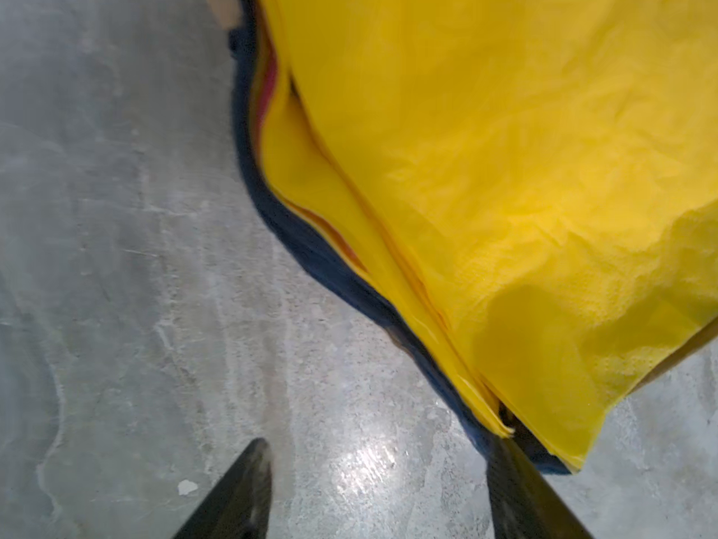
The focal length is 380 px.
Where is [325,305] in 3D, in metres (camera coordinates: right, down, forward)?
(-0.014, 0.014, 0.167)

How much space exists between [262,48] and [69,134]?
0.10 m

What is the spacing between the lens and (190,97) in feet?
0.47

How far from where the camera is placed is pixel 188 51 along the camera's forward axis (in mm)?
140

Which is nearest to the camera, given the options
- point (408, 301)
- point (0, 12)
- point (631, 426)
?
point (408, 301)

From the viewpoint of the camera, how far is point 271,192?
0.355 ft

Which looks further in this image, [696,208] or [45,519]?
[45,519]

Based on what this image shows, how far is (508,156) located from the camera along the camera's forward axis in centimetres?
11.5

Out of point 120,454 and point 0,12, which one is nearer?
point 0,12

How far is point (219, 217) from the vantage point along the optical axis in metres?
0.15

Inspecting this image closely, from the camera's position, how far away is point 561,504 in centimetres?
7.8

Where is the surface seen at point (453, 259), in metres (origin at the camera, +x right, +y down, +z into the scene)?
(0.031, -0.003, 0.120)

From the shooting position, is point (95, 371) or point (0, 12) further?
point (95, 371)

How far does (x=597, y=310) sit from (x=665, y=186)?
0.151 feet

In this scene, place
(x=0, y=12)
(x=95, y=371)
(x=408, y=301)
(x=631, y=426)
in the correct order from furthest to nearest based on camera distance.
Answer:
(x=631, y=426) > (x=95, y=371) > (x=0, y=12) > (x=408, y=301)

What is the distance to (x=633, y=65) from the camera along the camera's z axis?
0.11m

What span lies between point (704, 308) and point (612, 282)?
0.097 ft

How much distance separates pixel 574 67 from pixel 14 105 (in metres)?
0.19

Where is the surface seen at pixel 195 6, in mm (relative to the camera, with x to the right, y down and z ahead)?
(-59, -90, 136)

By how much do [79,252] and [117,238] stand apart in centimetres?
1.5

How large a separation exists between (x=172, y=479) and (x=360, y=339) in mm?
104

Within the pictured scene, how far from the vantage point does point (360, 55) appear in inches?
3.86

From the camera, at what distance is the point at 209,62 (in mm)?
141
